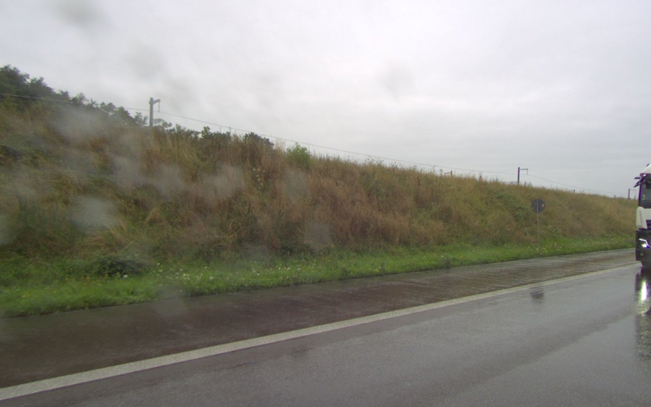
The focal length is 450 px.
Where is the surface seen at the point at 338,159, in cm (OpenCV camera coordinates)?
(63, -217, 2315)

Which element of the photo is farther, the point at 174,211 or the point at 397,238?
the point at 397,238

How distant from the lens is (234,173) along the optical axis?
16158mm

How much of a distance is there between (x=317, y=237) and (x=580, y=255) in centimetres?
1444

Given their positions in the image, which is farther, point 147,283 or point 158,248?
point 158,248

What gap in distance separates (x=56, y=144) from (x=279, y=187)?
7.47 meters

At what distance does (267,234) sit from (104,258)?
512 cm

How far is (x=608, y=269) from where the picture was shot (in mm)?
14023

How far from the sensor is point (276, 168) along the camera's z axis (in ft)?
66.0

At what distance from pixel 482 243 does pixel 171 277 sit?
54.1ft

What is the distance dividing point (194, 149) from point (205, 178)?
421 centimetres

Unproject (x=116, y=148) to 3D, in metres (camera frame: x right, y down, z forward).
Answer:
(-7.26, -1.85, 15.44)

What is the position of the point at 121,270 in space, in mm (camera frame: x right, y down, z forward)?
(-4783, 1506, 10314)

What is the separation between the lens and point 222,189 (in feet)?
48.1

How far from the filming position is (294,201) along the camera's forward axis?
16090 millimetres

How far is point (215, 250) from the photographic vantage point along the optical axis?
40.7 feet

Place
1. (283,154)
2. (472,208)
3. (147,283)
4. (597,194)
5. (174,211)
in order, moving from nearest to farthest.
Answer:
(147,283) < (174,211) < (283,154) < (472,208) < (597,194)

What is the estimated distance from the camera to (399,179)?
23.9 meters

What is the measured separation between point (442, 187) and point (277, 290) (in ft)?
62.0

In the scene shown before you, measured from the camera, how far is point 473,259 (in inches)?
619

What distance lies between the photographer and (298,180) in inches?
732

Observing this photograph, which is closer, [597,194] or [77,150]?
[77,150]

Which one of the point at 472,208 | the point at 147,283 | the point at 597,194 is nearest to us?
the point at 147,283
